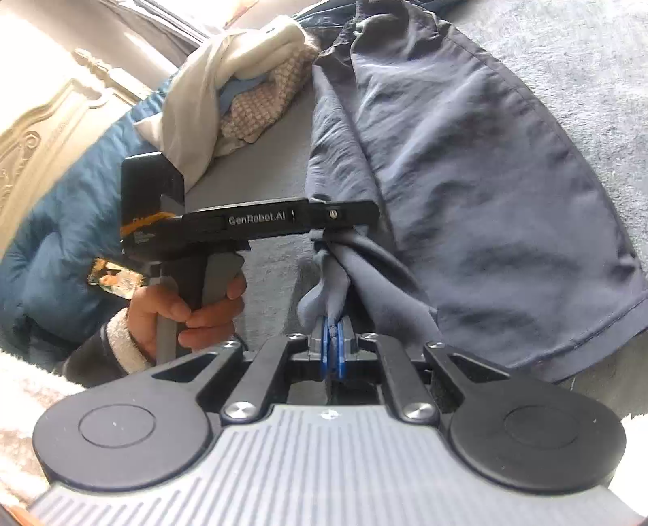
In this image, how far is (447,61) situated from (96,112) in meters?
1.519

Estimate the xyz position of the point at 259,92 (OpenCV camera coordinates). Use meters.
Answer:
(-0.130, -0.304, 0.486)

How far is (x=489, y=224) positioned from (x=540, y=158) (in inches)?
2.88

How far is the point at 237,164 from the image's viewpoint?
21.52 inches

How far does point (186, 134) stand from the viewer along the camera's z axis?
589 mm

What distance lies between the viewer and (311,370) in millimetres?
99

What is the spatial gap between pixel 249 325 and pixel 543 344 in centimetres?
29.7

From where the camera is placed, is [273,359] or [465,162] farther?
[465,162]

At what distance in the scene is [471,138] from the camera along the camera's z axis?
231 mm

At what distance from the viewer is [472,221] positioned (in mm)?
212

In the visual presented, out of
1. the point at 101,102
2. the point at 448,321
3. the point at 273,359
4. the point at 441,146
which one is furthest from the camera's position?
the point at 101,102

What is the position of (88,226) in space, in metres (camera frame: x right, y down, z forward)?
(-0.602, -0.079, 0.575)

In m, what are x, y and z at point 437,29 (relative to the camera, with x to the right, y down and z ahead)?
(0.133, -0.285, 0.282)

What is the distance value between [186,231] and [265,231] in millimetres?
52

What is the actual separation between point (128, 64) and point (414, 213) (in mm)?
1912

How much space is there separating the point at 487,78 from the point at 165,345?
14.58 inches

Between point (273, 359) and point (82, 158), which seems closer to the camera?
point (273, 359)

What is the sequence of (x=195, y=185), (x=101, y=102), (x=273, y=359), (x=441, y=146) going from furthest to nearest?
1. (x=101, y=102)
2. (x=195, y=185)
3. (x=441, y=146)
4. (x=273, y=359)

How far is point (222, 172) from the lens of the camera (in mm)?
578

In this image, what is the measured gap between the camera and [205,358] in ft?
0.269

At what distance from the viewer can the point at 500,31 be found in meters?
0.261

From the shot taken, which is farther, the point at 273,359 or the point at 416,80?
the point at 416,80

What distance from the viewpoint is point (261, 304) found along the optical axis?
34.0 centimetres
